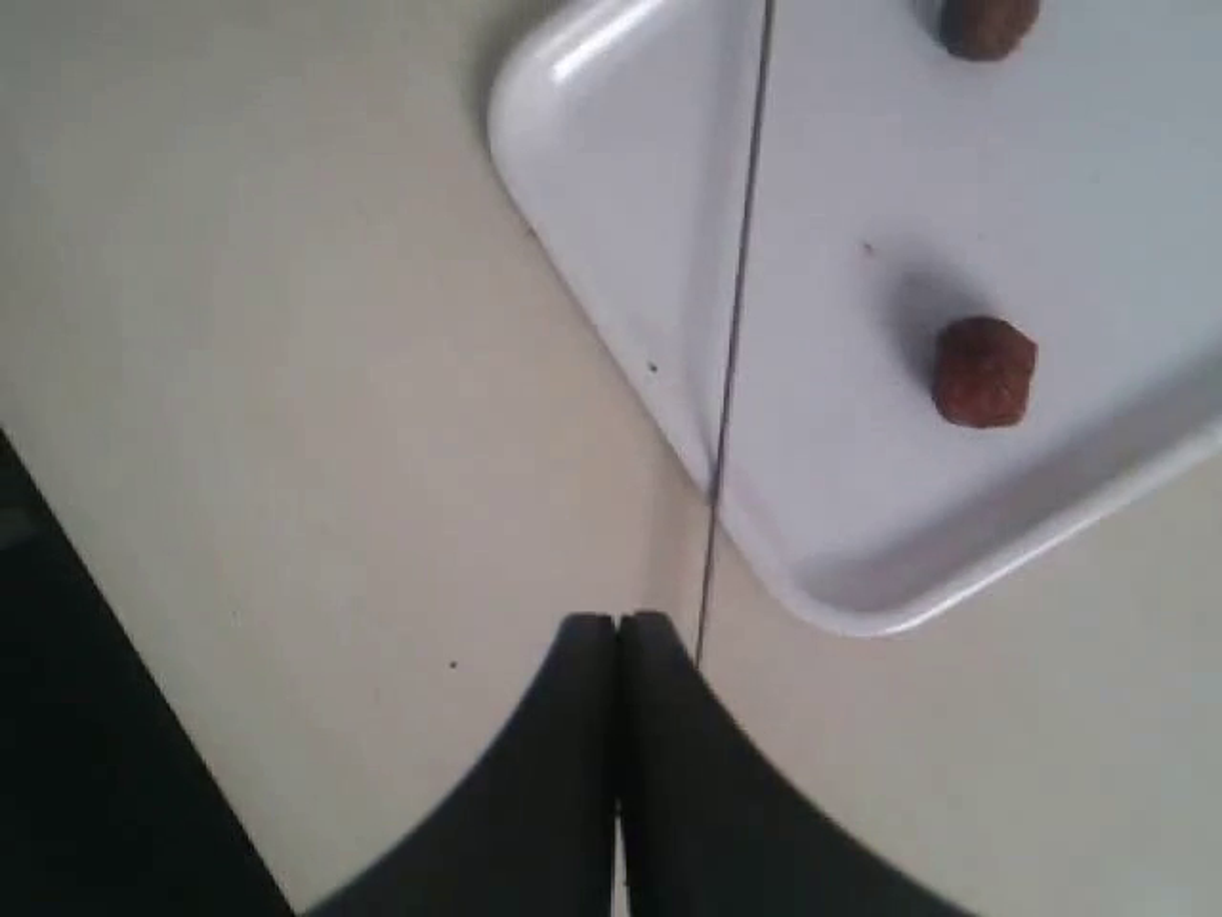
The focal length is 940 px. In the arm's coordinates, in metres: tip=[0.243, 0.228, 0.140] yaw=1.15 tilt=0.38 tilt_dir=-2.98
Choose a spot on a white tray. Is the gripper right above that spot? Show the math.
White tray: at (1037, 190)
Spot straight below the gripper: (717, 523)
Error right in the picture ≈ 0.082 m
Error up in the picture ≈ 0.094 m
Picture right, in the arm's axes = (cos(yaw), sin(yaw)) = (cos(1.15), sin(1.15)) = (0.408, 0.913)
Picture up, in the arm's axes = (-sin(yaw), cos(yaw)) = (-0.913, 0.408)
Move = error right · picture right + error up · picture up = 0.082 · (0.408, 0.913) + 0.094 · (-0.913, 0.408) = (-0.052, 0.113) m
Target = tip + move = (0.243, 0.228) + (-0.052, 0.113) = (0.191, 0.341) m
Distance to move = √((-0.052)² + 0.113²) = 0.124 m
Lined up (within 0.02 m)? 0.124 ≥ 0.02, so no
